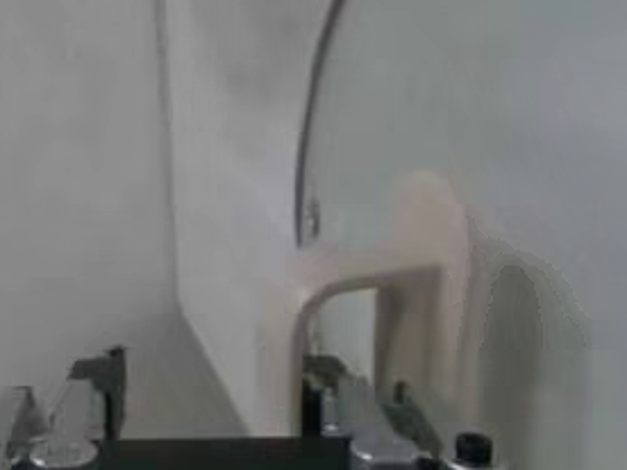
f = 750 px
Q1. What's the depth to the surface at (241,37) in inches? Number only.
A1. 15.9

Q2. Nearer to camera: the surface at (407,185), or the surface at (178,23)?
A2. surface at (407,185)

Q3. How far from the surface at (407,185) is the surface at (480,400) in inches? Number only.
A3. 2.9

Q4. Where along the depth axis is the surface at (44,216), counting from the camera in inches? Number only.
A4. 22.4

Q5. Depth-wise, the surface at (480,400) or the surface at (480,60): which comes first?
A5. surface at (480,60)

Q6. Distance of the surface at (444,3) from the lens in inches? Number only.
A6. 9.1

